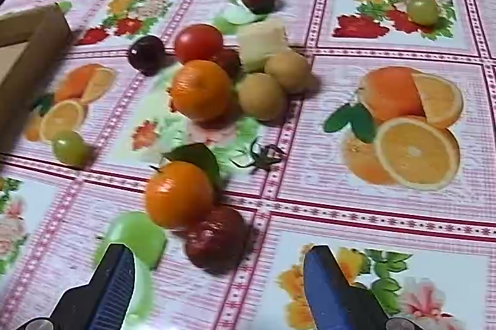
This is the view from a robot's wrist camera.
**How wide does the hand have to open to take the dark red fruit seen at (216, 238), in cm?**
It's about 3.1 centimeters across.

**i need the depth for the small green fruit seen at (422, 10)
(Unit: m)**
About 0.230 meters.

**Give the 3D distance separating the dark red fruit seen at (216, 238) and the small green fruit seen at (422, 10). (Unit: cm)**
~20.6 centimeters

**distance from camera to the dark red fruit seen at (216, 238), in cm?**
Its depth is about 16.9 centimeters.

